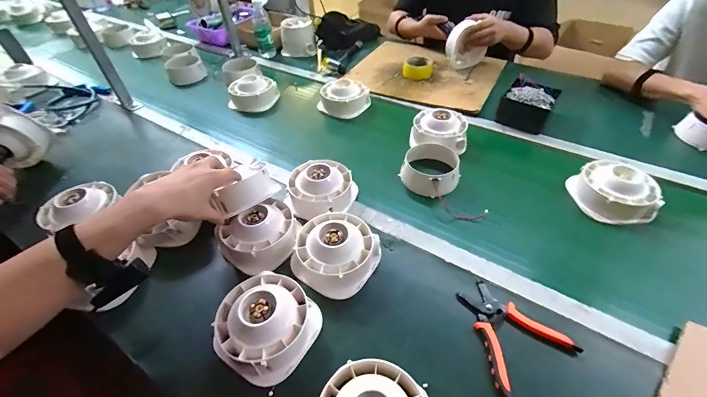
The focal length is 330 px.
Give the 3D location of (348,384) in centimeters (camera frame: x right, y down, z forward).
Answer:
(-0.6, 22.4, 39.5)

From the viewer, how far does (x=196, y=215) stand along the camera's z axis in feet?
1.53

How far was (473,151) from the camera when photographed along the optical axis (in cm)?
77.4

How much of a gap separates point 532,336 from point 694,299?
325mm

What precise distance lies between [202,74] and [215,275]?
0.84 m

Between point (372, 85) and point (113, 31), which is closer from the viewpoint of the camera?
point (372, 85)

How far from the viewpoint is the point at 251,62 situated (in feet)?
3.44

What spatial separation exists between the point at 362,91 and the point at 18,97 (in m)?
0.98

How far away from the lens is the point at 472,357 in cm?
45.6

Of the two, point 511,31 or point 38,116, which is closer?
point 38,116

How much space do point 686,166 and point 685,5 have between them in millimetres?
434

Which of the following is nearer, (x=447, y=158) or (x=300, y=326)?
(x=300, y=326)

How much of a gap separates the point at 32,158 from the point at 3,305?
555mm

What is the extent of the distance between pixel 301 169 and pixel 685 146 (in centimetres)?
91.0

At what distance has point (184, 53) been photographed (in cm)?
108.3

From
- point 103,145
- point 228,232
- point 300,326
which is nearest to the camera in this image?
point 300,326

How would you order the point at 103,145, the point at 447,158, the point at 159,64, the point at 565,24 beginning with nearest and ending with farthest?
the point at 447,158 < the point at 103,145 < the point at 159,64 < the point at 565,24

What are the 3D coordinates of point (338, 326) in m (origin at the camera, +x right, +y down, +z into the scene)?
(-0.023, 0.193, 0.493)

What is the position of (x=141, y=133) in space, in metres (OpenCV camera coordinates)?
(-0.569, -0.175, 0.877)

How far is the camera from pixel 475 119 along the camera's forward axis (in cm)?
85.5

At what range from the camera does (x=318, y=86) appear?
1081 mm

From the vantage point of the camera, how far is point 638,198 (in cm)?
60.7

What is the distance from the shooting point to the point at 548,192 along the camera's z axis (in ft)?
2.33
